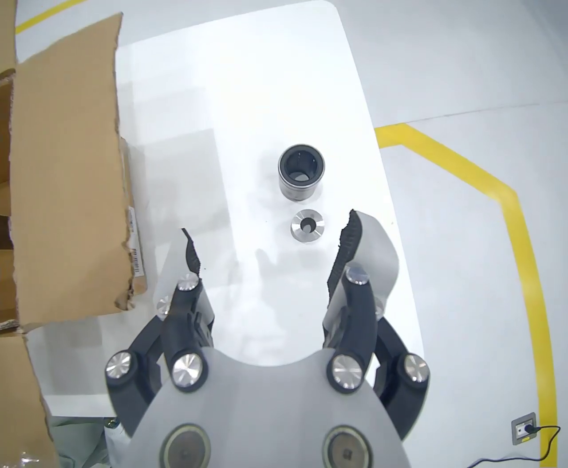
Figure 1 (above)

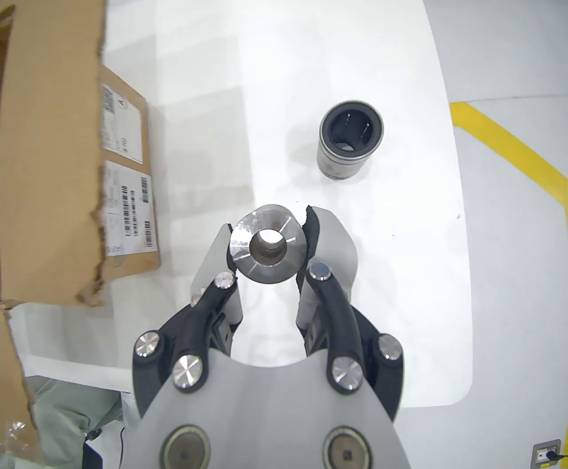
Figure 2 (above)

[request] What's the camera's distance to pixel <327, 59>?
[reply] 0.242 metres
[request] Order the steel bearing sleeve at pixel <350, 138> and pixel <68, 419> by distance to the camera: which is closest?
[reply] the steel bearing sleeve at pixel <350, 138>
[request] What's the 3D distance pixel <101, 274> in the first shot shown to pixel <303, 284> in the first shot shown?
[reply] 0.221 metres
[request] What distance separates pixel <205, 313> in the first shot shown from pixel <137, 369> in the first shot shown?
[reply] 0.029 metres
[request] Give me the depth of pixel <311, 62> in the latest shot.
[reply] 0.245 metres
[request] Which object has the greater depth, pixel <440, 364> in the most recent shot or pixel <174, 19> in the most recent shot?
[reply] pixel <174, 19> in the most recent shot
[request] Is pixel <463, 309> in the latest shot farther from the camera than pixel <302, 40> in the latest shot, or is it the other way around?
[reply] pixel <302, 40> in the latest shot
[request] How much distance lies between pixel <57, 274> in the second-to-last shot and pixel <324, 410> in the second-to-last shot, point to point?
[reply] 0.187 metres
